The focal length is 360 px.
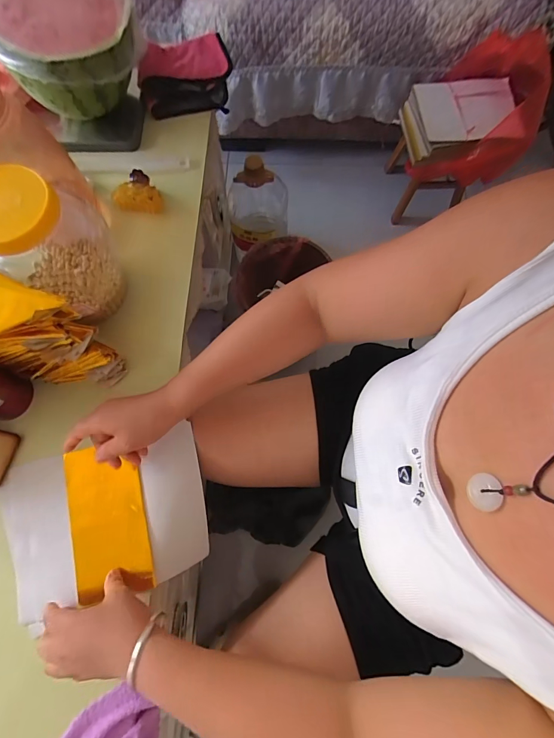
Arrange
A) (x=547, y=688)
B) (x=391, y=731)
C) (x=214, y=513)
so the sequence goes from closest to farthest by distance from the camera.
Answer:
(x=547, y=688), (x=391, y=731), (x=214, y=513)

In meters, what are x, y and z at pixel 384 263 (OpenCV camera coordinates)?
(0.098, -0.096, 0.331)

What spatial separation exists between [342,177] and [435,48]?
0.390m

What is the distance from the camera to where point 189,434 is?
487mm

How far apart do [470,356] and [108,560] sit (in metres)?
0.471

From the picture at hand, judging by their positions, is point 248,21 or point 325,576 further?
point 248,21

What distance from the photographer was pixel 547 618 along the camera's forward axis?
0.199 m

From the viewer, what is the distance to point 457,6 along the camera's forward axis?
2.859 feet

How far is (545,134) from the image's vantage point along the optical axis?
3.753 ft

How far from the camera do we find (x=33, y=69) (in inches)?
19.54

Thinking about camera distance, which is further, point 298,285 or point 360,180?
point 360,180

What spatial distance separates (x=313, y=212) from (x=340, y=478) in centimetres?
103.2

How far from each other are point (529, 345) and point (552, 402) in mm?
40

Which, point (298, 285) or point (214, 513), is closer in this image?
point (298, 285)

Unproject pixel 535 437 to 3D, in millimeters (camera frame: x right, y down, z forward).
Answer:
(156, 42, 216)

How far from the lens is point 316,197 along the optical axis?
124.5cm

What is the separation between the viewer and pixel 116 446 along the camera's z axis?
0.395 metres

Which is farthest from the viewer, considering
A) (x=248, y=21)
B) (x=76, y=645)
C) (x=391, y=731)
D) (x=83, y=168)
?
(x=248, y=21)

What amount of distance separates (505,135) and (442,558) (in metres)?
1.019

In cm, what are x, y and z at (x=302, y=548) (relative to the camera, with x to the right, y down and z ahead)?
(5.9, 41.7, 81.1)

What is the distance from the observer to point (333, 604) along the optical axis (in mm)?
446

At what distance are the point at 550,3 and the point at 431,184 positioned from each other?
41.6cm

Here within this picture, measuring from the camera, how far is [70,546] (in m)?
0.448
